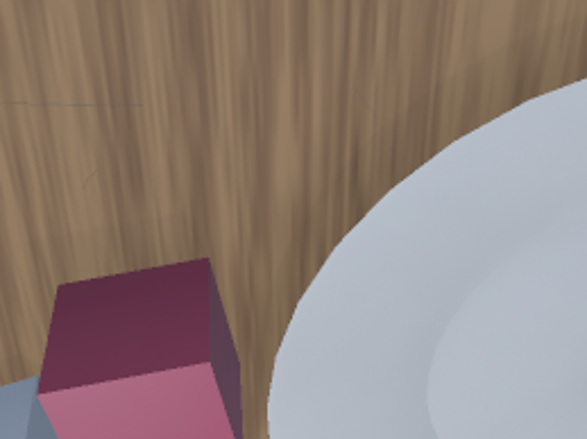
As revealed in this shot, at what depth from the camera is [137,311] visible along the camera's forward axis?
0.20 metres

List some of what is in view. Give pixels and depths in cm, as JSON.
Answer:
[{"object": "block", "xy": [143, 379], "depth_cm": 18.6}]

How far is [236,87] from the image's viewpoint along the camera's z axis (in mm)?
188

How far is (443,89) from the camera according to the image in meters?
0.19

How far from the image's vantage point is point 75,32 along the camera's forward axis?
0.590 ft
